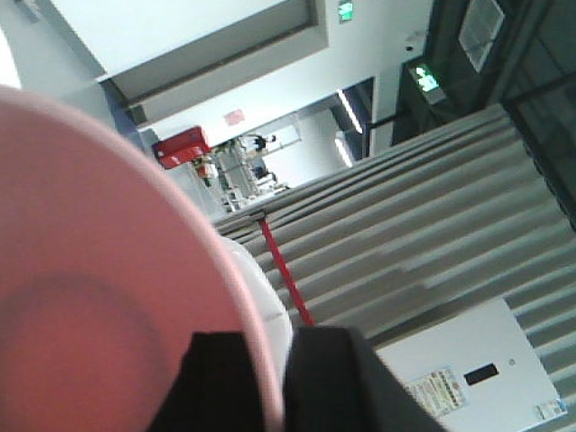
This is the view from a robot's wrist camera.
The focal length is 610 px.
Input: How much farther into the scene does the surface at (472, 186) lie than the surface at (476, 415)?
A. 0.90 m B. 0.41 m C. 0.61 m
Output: A
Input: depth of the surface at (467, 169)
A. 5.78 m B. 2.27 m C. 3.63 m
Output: C
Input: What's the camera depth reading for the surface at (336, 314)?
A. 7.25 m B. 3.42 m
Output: B
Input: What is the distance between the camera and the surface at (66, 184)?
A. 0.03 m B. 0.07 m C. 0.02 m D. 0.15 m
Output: D
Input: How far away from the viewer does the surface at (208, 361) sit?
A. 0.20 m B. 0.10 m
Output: B
